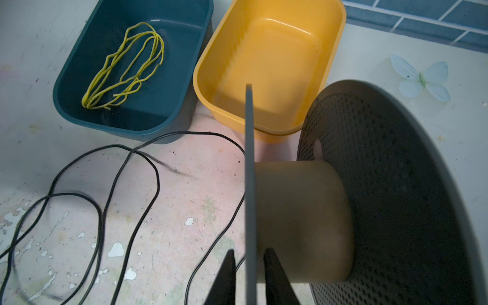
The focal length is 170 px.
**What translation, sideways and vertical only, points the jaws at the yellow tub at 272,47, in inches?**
Right: 1.9 inches and up: 4.6 inches.

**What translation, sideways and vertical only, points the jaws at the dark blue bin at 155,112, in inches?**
Left: 5.8 inches and up: 1.0 inches.

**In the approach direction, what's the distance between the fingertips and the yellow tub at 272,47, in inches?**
12.0 inches.

